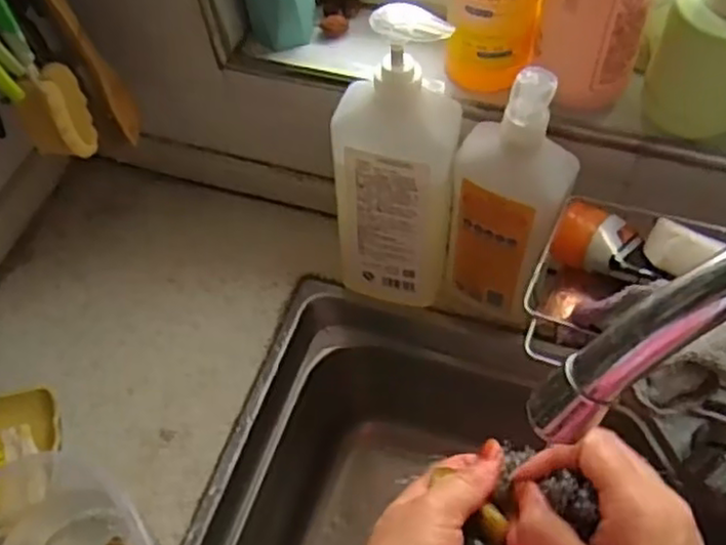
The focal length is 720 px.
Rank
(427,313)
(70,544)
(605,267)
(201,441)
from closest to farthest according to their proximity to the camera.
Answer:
(605,267)
(70,544)
(201,441)
(427,313)

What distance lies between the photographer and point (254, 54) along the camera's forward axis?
0.644 meters

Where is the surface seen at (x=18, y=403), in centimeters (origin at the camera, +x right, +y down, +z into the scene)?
(-30.8, 11.7, 64.4)

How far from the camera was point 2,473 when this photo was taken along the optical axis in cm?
59.2

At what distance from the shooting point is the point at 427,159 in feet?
1.783

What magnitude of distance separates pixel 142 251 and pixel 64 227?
0.317 feet

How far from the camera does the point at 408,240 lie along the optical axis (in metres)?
0.611

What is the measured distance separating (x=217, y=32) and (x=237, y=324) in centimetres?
26.7

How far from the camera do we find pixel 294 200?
0.758m

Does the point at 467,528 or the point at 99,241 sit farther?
the point at 99,241

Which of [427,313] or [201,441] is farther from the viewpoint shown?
[427,313]

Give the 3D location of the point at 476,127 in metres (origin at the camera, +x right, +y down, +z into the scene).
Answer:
(0.088, -0.112, 0.557)

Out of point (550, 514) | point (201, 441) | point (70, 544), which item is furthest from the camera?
point (201, 441)

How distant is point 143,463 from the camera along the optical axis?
2.038 feet

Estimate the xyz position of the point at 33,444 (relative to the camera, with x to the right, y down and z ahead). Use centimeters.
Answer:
(-28.2, 14.7, 61.5)

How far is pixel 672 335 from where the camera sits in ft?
0.970

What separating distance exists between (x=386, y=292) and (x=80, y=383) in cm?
29.7

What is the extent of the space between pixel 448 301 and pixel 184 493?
295 millimetres

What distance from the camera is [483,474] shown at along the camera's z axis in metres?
0.385

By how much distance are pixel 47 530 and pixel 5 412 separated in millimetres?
121

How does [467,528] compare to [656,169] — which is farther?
[656,169]

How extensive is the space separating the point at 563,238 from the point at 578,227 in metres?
0.013

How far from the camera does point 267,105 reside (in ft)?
2.229
